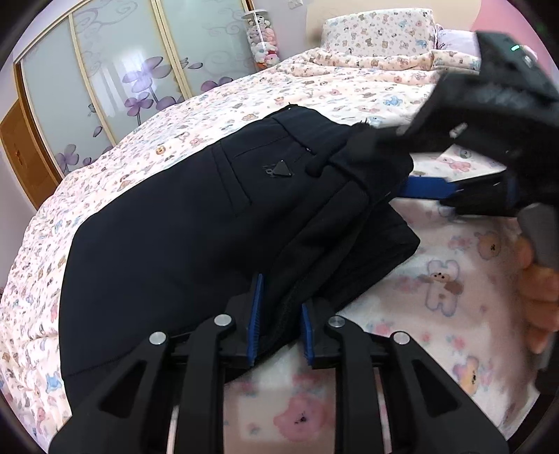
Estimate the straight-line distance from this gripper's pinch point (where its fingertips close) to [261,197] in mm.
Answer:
56

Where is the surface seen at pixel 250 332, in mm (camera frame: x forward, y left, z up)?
(72, 10, -38)

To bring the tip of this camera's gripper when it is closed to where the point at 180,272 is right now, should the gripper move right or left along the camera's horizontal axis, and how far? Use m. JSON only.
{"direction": "left", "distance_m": 0.062}

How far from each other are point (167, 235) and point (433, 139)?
0.572 feet

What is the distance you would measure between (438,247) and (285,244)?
4.25 inches

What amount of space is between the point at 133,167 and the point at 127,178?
1.98 inches

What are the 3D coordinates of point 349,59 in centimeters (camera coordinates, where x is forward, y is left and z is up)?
(66.2, -30.2, 72.0)

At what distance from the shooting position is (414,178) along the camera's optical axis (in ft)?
0.45

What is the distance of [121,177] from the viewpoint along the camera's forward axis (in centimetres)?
40.0

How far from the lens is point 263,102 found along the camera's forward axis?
0.49m

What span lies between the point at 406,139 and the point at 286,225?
0.08m

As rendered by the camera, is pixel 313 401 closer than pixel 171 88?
Yes

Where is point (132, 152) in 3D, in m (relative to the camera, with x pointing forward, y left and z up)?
(0.635, 0.552, 0.286)

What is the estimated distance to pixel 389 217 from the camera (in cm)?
12.4

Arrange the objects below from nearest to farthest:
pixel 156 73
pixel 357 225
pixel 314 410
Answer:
pixel 314 410, pixel 357 225, pixel 156 73

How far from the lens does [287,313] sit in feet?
0.32

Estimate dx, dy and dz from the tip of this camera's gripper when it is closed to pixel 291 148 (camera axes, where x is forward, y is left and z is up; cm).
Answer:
(3.1, -1.1, 9.8)

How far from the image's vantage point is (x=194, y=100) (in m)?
0.89

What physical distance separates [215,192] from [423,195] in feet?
0.53

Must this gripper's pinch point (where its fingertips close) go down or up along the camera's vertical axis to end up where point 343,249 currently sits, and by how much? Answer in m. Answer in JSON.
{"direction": "up", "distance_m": 0.024}

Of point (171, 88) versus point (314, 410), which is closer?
point (314, 410)

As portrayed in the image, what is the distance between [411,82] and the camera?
40.9 cm

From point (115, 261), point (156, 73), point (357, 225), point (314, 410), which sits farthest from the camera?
point (156, 73)

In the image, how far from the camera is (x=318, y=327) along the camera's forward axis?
0.249 ft

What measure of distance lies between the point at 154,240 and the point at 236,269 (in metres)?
0.07

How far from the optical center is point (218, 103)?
699mm
